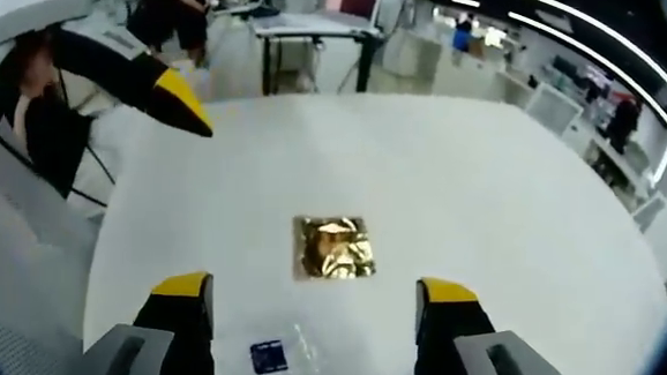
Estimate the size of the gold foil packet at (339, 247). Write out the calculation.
Actual size ~ 6.4 cm
Edges: (295, 247), (371, 247)
Size in the image = 371 - 295 = 76 px
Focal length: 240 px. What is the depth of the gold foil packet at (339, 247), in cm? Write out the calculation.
Distance = focal length * actual size / size in the image = 240 * 6.4 / 76 = 20.2 cm
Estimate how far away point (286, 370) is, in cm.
11.1
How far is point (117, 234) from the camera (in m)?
0.169
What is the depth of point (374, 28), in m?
0.463
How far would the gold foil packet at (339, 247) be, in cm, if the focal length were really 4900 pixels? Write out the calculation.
Distance = focal length * actual size / size in the image = 4900 * 6.4 / 76 = 412.6 cm
